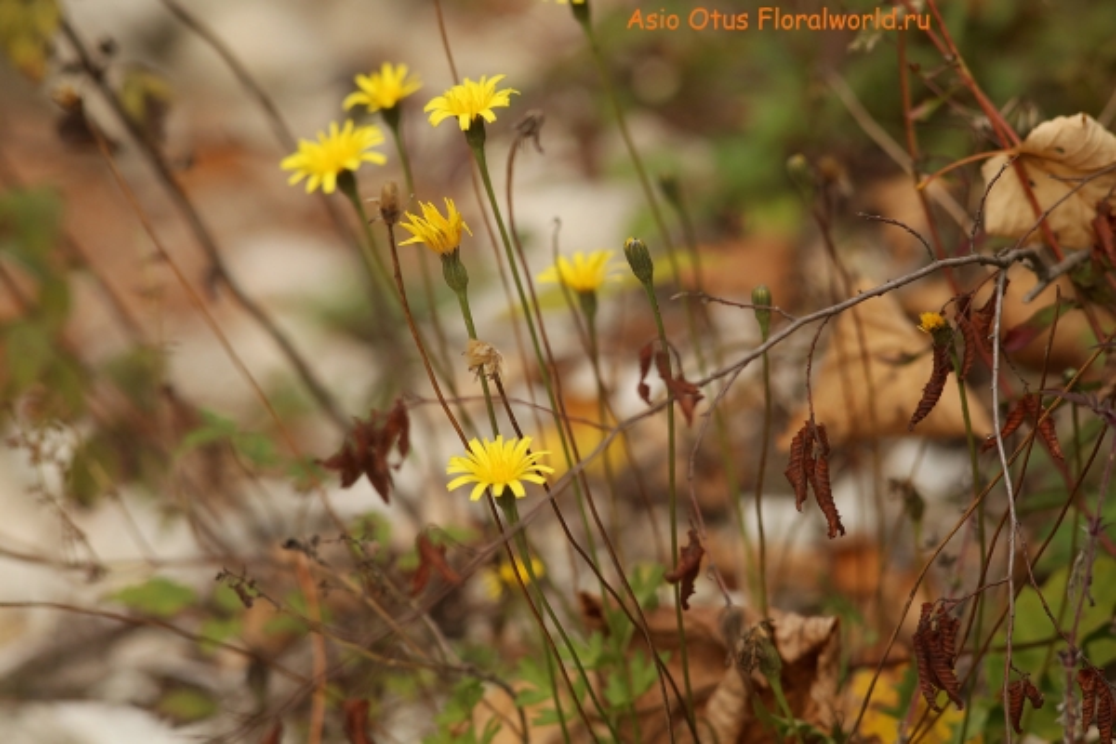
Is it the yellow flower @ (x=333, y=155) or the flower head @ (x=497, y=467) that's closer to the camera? the flower head
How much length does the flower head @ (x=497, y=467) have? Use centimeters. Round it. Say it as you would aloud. two centimetres
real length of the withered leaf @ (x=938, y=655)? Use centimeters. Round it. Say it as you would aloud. two centimetres
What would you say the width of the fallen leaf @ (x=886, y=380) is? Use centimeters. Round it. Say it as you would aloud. four centimetres
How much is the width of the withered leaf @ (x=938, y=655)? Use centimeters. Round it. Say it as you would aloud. one centimetre
